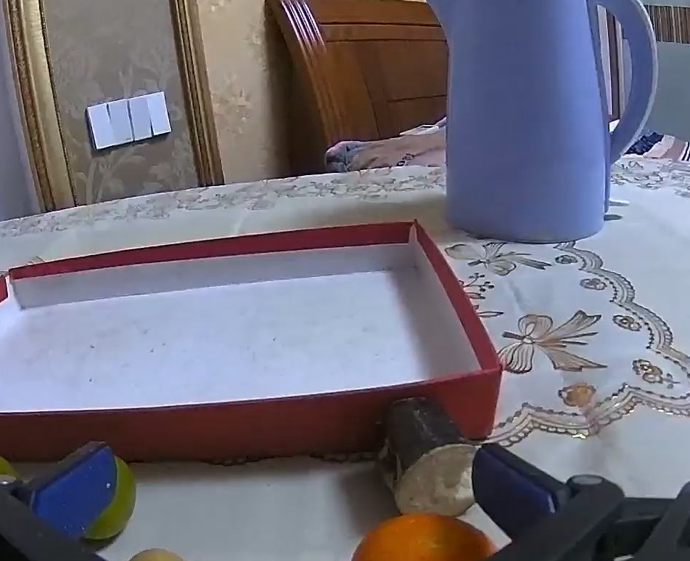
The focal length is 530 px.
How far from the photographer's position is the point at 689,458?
185mm

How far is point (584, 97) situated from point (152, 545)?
1.428 ft

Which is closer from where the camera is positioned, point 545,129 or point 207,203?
point 545,129

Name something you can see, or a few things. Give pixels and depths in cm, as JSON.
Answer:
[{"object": "shallow red box", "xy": [180, 429], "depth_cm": 20.2}, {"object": "lilac kettle", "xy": [527, 101], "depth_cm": 40.3}]

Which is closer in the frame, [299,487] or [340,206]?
[299,487]

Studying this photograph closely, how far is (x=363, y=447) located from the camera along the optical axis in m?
0.213

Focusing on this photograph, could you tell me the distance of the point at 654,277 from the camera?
0.350 metres

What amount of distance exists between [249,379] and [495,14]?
1.111 feet

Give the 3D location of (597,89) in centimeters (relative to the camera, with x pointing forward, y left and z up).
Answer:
(41.0, -21.9, 16.5)

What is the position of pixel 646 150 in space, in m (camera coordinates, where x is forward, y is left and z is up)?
(1.752, -1.126, 0.494)

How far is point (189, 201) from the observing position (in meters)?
0.651

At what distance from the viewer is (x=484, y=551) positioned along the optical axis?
134 millimetres

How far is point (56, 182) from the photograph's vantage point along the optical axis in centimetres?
93.1

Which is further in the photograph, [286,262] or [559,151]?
[559,151]

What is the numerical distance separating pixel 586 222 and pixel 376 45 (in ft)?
3.796

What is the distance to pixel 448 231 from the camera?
46.6 cm

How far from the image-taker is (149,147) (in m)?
1.071

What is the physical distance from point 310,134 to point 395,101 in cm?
30.3
